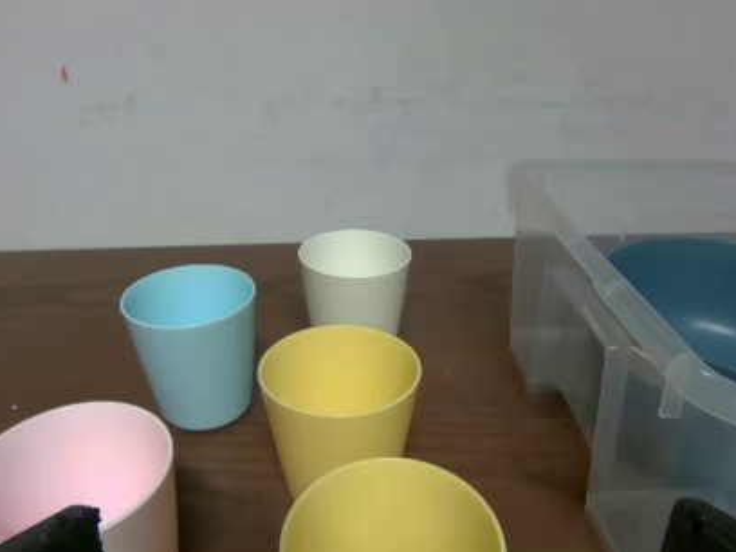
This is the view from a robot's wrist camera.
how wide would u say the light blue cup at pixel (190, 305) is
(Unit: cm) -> Approx. 6.6 cm.
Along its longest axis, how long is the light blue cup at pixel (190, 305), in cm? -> Approx. 9.9 cm.
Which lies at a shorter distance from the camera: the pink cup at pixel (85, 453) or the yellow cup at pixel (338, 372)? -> The pink cup.
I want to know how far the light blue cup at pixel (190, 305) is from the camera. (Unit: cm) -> Approx. 36.5 cm.
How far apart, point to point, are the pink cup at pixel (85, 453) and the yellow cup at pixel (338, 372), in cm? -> Approx. 12.8 cm.
